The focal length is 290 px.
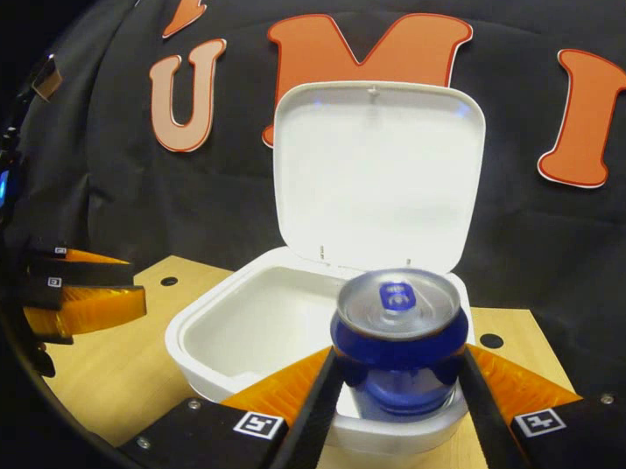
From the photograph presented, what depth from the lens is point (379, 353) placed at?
98mm

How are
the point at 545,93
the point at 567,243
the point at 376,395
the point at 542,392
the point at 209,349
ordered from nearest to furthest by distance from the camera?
the point at 542,392, the point at 376,395, the point at 209,349, the point at 545,93, the point at 567,243

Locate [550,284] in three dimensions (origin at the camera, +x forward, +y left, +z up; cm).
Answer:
(42.9, -49.4, -13.1)

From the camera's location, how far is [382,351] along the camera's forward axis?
0.10m

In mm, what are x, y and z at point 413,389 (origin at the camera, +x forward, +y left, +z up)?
(97, -38, -77)

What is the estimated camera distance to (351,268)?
11.41 inches

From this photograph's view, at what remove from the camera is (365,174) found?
0.25 m

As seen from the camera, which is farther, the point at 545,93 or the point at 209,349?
the point at 545,93

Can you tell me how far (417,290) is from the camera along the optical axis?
112 mm

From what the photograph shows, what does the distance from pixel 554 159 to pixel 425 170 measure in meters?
0.31

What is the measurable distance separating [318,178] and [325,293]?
0.14m

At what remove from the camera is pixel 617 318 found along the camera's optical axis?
0.30m

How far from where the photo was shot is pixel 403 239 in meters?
0.26

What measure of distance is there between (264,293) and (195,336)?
0.11 metres

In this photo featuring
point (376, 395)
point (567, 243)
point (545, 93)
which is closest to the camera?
point (376, 395)

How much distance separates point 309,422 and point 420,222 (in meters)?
0.21

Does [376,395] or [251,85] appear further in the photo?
[251,85]

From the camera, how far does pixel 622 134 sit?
0.712ft

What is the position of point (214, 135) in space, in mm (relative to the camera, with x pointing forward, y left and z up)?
(554, 229, 236)

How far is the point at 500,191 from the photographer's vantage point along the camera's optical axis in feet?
1.26

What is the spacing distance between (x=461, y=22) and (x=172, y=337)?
541 millimetres

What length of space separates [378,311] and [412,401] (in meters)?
0.05

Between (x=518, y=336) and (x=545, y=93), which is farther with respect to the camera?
(x=518, y=336)
